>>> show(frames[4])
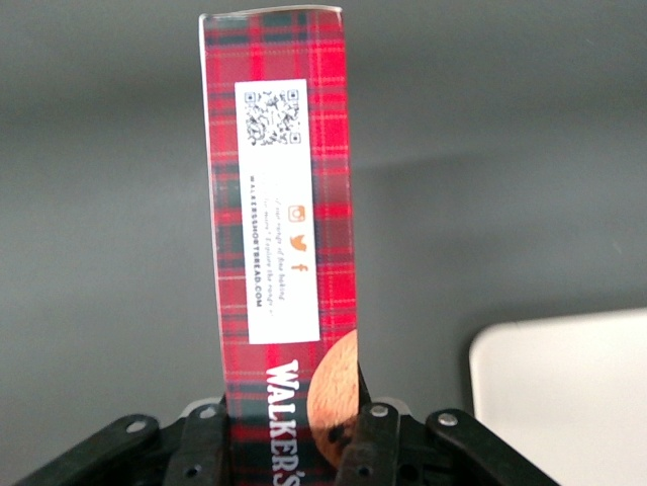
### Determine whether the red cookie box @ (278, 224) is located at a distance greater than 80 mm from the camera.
Yes.

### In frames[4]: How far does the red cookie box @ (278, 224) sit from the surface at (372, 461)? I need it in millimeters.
60 mm.

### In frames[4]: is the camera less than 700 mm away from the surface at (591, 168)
Yes.

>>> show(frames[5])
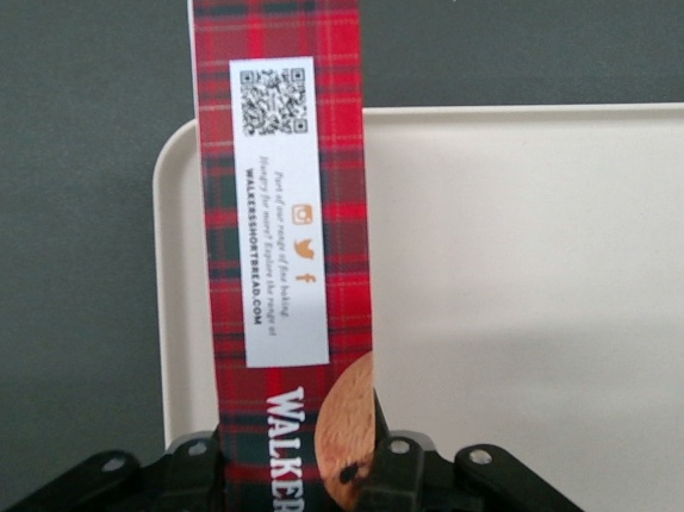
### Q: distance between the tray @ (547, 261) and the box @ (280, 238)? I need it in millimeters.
177 mm.

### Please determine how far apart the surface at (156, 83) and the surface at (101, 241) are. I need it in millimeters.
80 mm.

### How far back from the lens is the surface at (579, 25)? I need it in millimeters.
236 mm.

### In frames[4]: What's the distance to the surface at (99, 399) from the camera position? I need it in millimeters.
400 mm.

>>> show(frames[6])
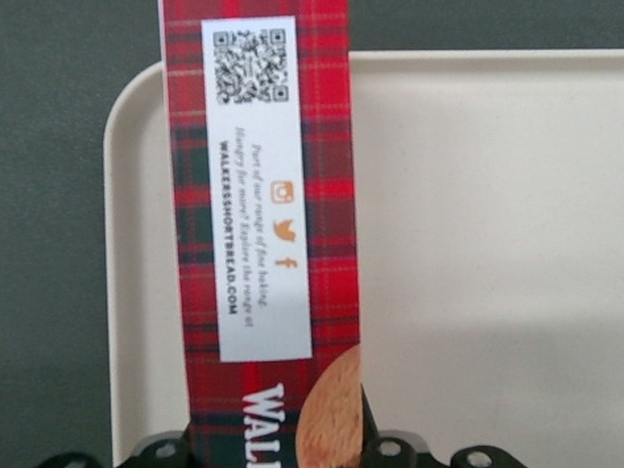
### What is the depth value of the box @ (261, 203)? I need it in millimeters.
103 mm.

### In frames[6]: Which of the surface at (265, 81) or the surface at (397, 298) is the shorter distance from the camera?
The surface at (265, 81).

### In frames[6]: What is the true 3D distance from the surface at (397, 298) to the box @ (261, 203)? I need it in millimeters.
109 mm.

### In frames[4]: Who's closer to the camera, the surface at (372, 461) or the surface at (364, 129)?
The surface at (372, 461).

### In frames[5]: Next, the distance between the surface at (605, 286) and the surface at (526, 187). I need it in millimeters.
66 mm.

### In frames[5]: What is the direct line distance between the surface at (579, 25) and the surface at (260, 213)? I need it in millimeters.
222 mm.

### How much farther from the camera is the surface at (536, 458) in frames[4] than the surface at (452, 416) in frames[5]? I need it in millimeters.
142 mm.

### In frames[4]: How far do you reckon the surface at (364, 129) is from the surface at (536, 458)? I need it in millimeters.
351 mm.

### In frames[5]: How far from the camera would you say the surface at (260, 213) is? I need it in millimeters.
102 mm.

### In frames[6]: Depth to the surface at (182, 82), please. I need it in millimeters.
102 mm.

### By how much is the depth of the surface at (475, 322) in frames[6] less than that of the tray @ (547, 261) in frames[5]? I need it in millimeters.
35 mm.

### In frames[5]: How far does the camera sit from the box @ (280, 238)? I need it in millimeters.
102 mm.

